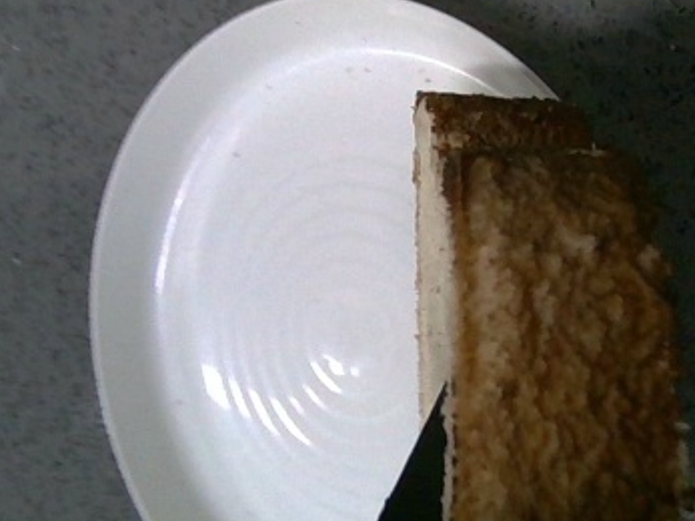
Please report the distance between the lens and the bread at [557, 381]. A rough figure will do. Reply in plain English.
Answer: The depth is 60 millimeters.
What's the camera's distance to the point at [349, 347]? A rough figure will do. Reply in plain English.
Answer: Approximately 223 millimeters.
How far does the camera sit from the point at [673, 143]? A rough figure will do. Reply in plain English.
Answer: Depth: 166 millimeters.
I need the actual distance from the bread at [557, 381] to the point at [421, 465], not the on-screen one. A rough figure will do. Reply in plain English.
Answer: Somewhere around 25 millimeters.
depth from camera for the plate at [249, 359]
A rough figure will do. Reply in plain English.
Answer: Around 246 millimeters.
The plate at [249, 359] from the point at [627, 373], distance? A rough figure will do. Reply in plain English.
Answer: Close to 194 millimeters.
